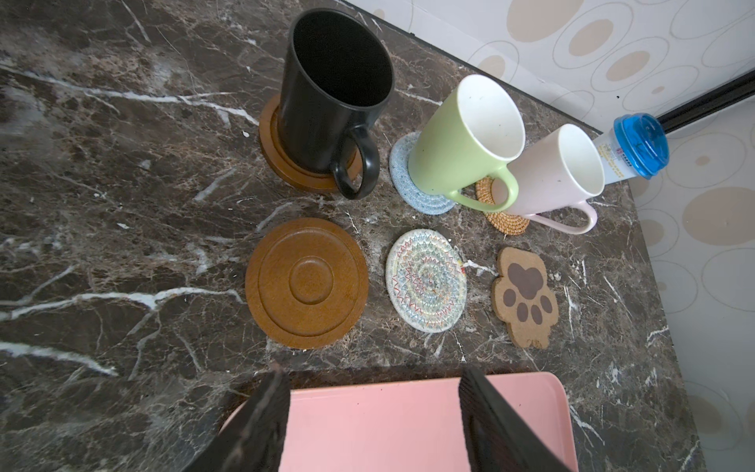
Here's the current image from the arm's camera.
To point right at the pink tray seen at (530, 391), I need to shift 19 cm to the right and 21 cm down.
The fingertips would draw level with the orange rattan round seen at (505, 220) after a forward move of 28 cm.
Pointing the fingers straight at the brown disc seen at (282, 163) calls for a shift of 9 cm to the left and 3 cm up.
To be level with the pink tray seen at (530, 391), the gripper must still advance 14 cm.
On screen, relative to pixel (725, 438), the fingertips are higher.
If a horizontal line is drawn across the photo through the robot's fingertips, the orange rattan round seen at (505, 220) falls above it.
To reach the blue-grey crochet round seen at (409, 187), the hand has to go right.
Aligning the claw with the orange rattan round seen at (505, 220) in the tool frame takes 19 cm to the right and 6 cm down.
